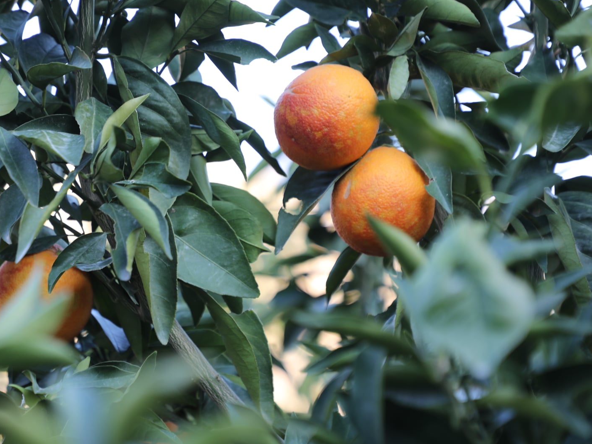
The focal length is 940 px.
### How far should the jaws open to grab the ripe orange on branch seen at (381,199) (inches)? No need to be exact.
3 inches

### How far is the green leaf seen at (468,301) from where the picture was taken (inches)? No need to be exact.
15 inches

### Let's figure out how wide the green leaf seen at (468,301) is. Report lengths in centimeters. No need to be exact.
6 centimeters

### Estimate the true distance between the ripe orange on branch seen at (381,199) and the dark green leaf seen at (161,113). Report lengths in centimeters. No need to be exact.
17 centimeters

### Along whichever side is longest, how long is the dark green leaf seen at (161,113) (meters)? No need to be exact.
0.09 meters

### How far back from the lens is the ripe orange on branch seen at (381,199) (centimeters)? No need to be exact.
64 centimeters

